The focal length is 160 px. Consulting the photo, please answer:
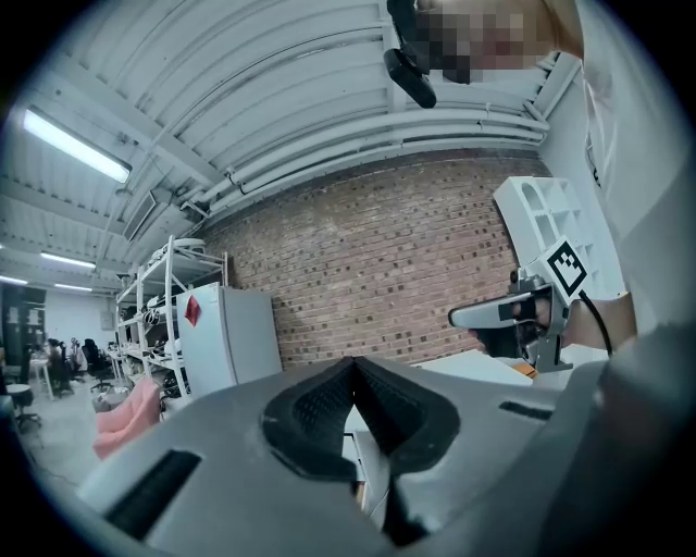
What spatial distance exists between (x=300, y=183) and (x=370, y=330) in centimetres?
154.2

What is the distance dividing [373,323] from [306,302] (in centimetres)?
56.9

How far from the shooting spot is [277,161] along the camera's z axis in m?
1.268

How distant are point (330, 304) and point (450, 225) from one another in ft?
3.865

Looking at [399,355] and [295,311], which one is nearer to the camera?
[399,355]

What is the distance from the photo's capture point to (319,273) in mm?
1334

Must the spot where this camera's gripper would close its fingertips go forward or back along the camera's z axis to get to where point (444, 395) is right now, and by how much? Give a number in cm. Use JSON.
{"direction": "back", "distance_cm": 5.6}

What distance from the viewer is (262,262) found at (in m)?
1.450

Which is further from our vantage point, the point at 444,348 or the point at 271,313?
the point at 271,313

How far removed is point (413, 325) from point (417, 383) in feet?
3.986

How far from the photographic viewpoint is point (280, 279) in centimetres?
139.3

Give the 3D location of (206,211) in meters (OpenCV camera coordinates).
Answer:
(-1.644, -0.761, 1.449)

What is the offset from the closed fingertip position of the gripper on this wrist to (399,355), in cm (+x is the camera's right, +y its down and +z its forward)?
(36.7, 53.0, 103.2)

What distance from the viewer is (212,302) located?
779mm

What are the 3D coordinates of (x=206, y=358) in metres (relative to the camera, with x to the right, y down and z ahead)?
(-0.869, 0.488, 0.745)

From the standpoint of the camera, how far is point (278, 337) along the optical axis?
1325 millimetres

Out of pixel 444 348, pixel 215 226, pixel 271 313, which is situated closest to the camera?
pixel 444 348

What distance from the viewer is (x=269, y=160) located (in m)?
1.097

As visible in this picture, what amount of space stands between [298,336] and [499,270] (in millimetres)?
1766

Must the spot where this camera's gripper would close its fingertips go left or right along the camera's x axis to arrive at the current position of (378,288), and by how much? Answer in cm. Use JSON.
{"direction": "right", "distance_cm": 21.4}

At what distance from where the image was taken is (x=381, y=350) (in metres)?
1.171

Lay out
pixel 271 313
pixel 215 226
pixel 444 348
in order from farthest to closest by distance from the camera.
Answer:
pixel 215 226
pixel 271 313
pixel 444 348

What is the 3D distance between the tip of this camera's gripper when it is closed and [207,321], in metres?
1.091

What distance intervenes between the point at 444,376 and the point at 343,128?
1.508 m

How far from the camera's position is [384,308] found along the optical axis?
120.9cm

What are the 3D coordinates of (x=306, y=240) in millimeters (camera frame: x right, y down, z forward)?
(-383, -325, 1394)

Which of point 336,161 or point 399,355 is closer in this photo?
point 399,355
